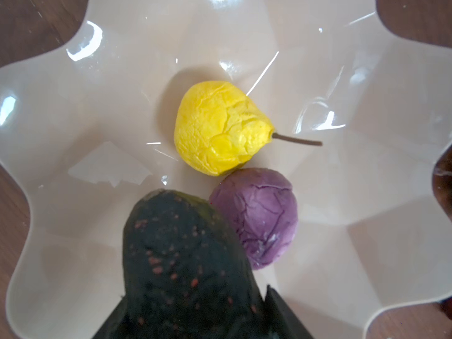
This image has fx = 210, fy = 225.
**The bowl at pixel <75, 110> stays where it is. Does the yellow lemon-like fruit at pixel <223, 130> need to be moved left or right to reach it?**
left

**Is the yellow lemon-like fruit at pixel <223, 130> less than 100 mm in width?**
yes

